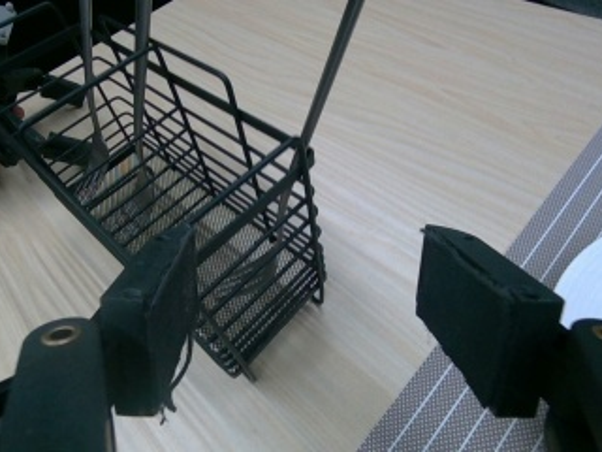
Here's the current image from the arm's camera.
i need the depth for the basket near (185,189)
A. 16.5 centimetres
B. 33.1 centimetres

B

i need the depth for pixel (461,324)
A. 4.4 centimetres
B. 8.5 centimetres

B

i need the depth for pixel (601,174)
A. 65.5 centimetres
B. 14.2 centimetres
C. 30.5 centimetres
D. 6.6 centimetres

C

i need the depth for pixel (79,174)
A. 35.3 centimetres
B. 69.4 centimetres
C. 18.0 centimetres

A

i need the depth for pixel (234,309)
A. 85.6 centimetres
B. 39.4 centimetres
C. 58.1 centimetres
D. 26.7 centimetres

D

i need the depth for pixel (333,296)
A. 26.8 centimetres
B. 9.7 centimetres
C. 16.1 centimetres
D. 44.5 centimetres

A

